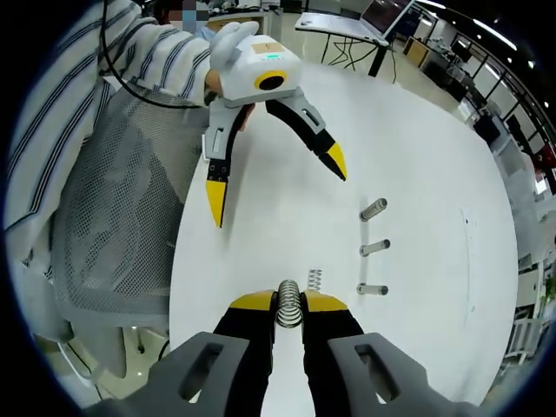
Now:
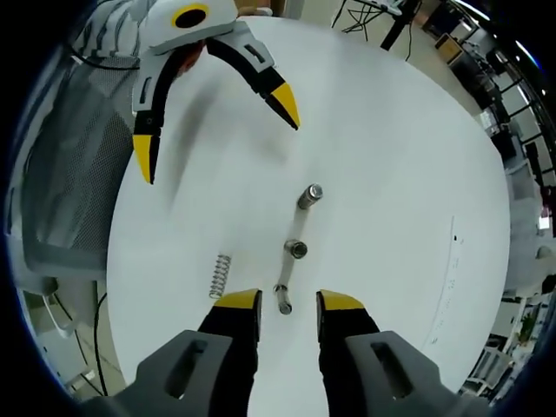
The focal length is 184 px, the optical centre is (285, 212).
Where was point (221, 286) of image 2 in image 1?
hidden
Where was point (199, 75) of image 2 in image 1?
hidden
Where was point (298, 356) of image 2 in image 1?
hidden
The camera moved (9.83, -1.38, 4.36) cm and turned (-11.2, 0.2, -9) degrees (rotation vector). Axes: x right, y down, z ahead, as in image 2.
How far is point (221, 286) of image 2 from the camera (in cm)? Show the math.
In image 1: hidden, so can't triangulate
Estimated depth ≈ 19.3 cm
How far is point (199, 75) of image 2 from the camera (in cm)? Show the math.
In image 1: hidden, so can't triangulate
Estimated depth ≈ 22.8 cm
